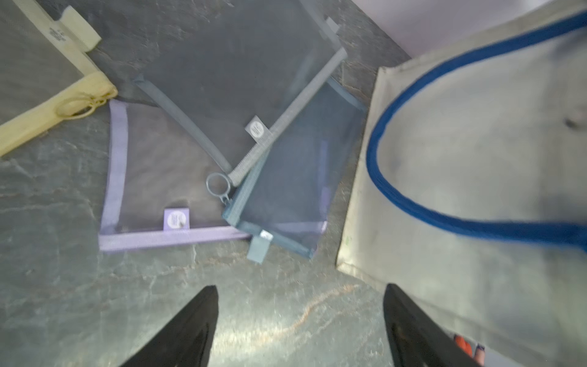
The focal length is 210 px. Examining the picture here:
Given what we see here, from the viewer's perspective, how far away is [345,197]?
310mm

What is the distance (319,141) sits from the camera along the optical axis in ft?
0.935

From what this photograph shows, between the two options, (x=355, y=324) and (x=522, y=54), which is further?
(x=355, y=324)

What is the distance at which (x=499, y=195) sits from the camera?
0.154 m

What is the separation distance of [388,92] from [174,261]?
13.95 inches

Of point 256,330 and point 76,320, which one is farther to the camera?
point 256,330

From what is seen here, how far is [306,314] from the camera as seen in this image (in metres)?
0.271

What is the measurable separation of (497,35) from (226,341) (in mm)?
408

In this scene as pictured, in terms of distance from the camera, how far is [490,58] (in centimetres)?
18.9

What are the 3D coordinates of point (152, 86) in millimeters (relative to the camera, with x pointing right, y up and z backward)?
(-131, 80, -187)

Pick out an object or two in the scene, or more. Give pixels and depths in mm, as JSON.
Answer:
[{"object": "grey pouch", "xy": [228, 73], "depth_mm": 223}, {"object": "canvas bag", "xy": [460, 158], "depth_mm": 184}]

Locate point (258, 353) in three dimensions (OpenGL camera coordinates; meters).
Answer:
(-0.043, -0.185, -0.237)

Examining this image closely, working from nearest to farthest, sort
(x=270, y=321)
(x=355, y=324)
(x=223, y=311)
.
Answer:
(x=223, y=311) < (x=270, y=321) < (x=355, y=324)

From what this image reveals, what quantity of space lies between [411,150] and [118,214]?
0.950ft

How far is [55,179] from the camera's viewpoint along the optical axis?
15.5 centimetres

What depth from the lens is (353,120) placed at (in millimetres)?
319

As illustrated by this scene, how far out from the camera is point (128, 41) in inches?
7.05
